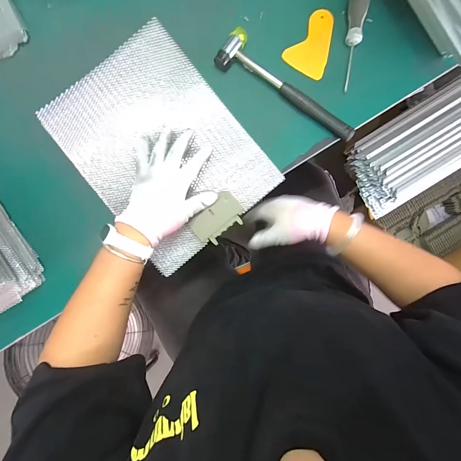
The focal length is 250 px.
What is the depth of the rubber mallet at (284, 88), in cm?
39.0
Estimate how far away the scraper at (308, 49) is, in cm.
39.9
